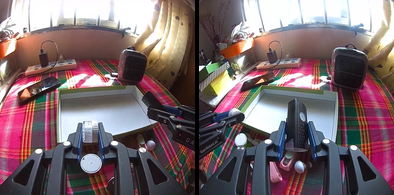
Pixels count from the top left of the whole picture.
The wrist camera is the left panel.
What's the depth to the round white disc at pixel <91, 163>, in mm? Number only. 119
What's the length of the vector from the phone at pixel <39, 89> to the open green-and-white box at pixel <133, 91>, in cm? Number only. 32.2
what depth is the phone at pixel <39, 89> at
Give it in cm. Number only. 26.4
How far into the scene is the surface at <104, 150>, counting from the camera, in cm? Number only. 7.1
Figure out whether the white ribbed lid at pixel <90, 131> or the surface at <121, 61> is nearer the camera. white ribbed lid at pixel <90, 131>
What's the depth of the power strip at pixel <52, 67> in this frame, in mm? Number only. 368
